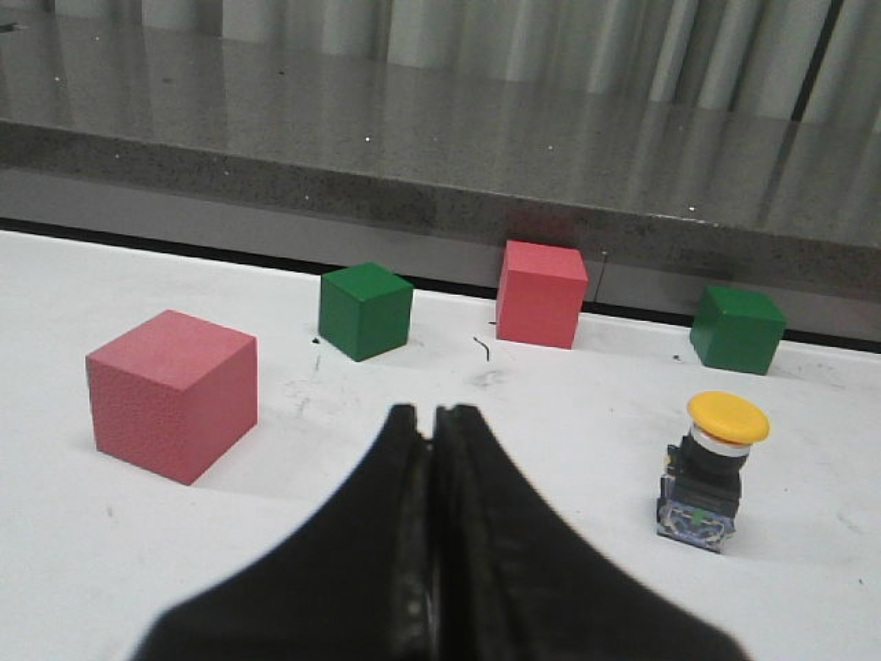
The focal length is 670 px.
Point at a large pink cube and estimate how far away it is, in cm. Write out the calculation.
Position in the image: (172, 384)
Endpoints: (86, 367), (254, 421)
Apparent span = √((254 − 86)² + (421 − 367)²) = 176 px
Real span ≈ 9.2 cm
Depth = focal length × real span ÷ apparent span = 670 × 9.2 ÷ 176 = 35.0 cm
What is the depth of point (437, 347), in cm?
49.8
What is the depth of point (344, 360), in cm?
46.7
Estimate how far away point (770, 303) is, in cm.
52.3
